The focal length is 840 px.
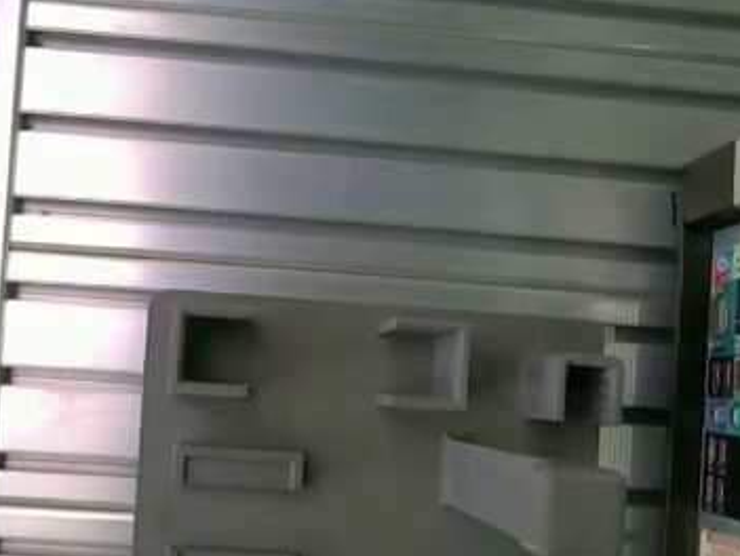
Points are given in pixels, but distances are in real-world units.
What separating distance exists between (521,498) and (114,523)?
19.9cm

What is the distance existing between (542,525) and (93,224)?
0.809 feet

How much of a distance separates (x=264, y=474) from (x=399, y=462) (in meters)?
0.065

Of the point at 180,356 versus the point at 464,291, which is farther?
the point at 464,291

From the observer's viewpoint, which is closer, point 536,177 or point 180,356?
point 180,356

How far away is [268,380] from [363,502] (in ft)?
0.238

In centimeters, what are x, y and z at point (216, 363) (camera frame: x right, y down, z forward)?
(-7.1, 4.0, 38.2)

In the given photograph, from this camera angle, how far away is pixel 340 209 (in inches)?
16.07

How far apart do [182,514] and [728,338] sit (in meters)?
0.261

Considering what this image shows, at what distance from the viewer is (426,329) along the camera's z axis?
1.196 ft

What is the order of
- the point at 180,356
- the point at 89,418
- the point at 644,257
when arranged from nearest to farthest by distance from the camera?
the point at 180,356, the point at 89,418, the point at 644,257

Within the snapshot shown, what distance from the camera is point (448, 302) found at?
0.412m

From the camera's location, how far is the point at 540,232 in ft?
1.392

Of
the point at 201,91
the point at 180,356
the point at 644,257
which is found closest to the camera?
the point at 180,356

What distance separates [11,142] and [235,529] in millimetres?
210

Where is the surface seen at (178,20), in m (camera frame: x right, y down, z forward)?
(-0.092, -0.123, 0.406)

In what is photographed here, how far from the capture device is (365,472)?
0.388 meters

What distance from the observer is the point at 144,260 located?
390 mm

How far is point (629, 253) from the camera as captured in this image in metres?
0.432

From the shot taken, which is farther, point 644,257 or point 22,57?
point 644,257

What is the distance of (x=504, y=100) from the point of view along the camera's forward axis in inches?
16.90

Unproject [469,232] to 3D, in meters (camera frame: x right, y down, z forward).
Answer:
(0.047, -0.021, 0.419)

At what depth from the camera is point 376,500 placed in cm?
38.7
